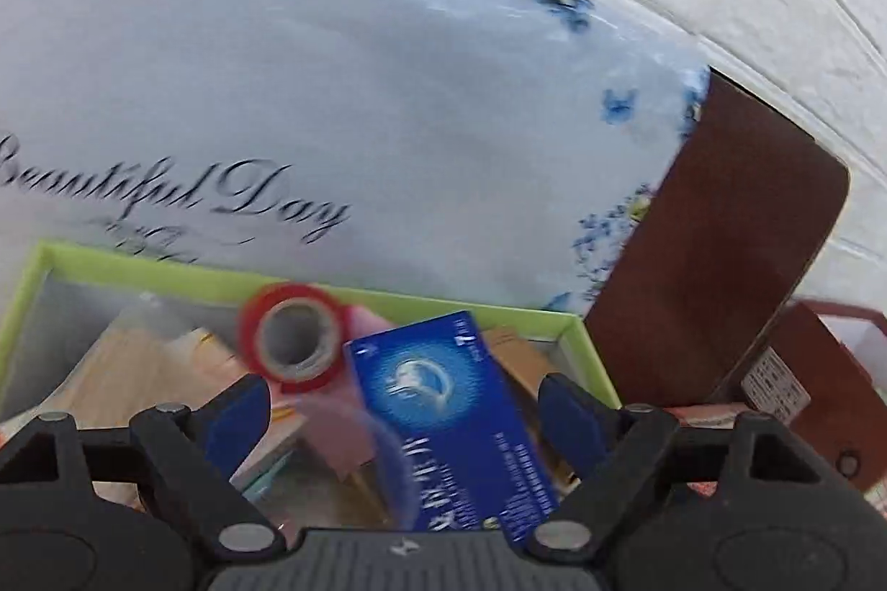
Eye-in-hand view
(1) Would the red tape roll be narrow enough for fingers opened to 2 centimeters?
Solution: no
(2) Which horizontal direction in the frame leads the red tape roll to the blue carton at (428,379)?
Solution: right
